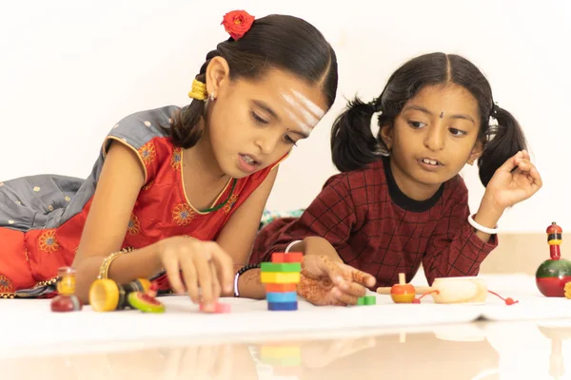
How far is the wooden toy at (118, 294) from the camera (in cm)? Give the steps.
Opposite edges: (89, 286), (152, 286)
Actual size ≈ 7.1 cm
Size in the image = 152 − 89 = 63 px
Focal length ≈ 1180 px
Depth = focal length × actual size / size in the image = 1180 × 7.1 / 63 = 133.0 cm
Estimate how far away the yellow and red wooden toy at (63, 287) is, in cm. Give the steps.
Opposite edges: (65, 267), (65, 312)
Actual size ≈ 5.1 cm
Size in the image = 312 − 267 = 45 px
Depth = focal length × actual size / size in the image = 1180 × 5.1 / 45 = 133.7 cm
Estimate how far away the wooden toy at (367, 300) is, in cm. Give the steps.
Opposite edges: (357, 300), (376, 300)
Actual size ≈ 2.4 cm
Size in the image = 376 − 357 = 19 px
Depth = focal length × actual size / size in the image = 1180 × 2.4 / 19 = 149.1 cm
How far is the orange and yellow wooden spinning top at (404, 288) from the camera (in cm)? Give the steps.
Opposite edges: (402, 272), (402, 303)
Actual size ≈ 4.0 cm
Size in the image = 303 − 272 = 31 px
Depth = focal length × actual size / size in the image = 1180 × 4.0 / 31 = 152.3 cm
